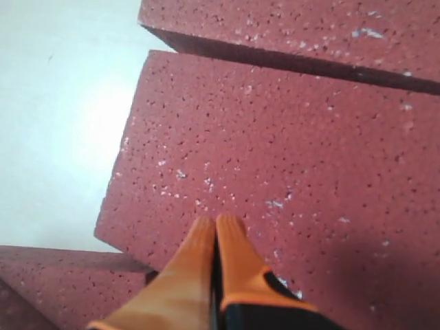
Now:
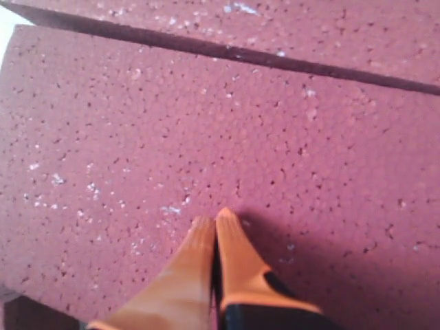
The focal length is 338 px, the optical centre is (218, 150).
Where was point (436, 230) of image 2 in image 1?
out of view
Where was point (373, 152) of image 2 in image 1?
out of view
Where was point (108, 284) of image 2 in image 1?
hidden
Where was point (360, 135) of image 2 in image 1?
out of view
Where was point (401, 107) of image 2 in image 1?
out of view
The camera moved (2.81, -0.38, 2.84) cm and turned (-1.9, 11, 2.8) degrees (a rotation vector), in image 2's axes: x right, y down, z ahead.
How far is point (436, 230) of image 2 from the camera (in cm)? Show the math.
Same point in image 1: out of view, so can't triangulate
Depth by eye ≈ 11.2 cm
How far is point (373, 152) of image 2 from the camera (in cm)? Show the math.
Same point in image 1: out of view, so can't triangulate
Depth by eye ≈ 11.8 cm
